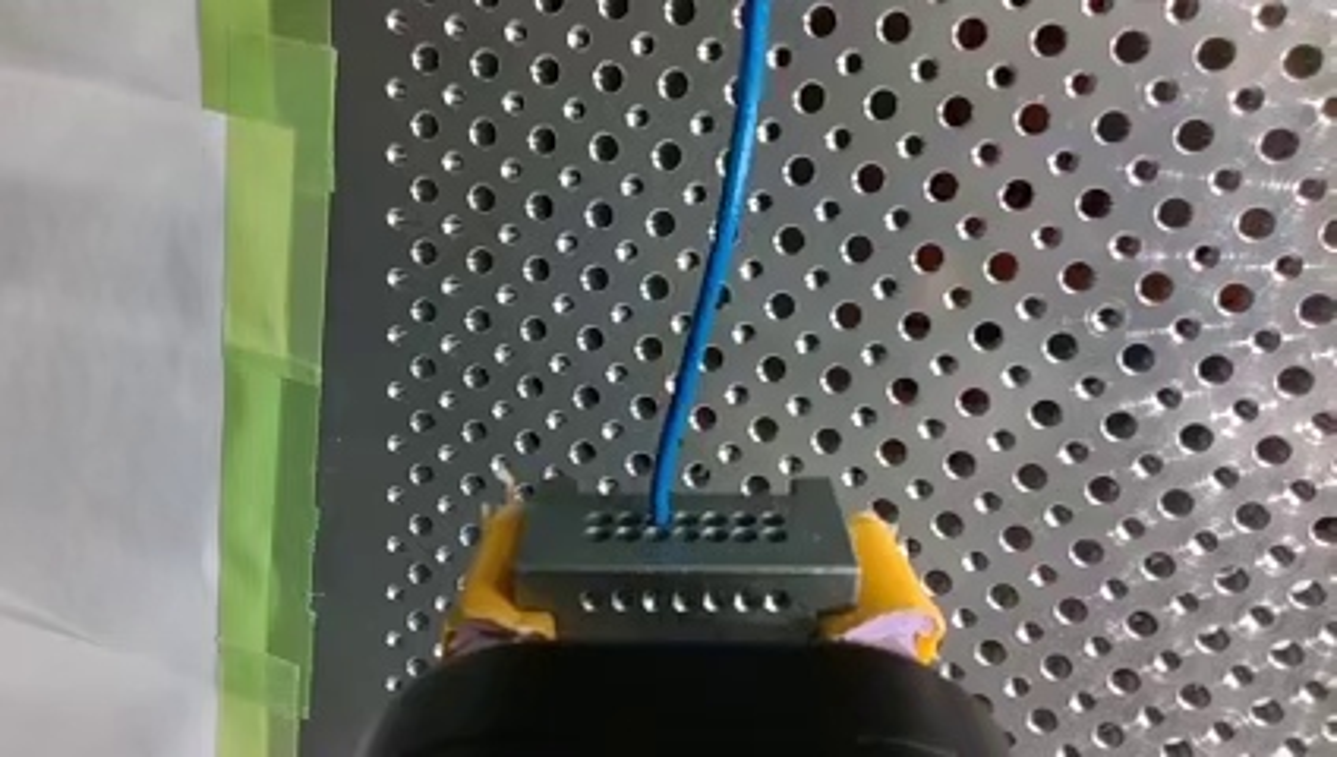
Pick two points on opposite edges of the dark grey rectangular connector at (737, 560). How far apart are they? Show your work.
Real span ≈ 4.3 cm
Edge pixels: (518, 563), (856, 559)
Span in pixels = √((856 - 518)² + (563 - 559)²) = 338 px
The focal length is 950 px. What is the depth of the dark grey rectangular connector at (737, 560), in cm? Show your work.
Distance from the camera = focal length · real span / span in pixels = 950 · 4.3 / 338 = 12.1 cm
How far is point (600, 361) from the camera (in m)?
0.310
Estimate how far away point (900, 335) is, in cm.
28.2
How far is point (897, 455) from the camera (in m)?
0.297
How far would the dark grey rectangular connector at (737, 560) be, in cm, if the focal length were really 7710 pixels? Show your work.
Distance from the camera = focal length · real span / span in pixels = 7710 · 4.3 / 338 = 98.1 cm
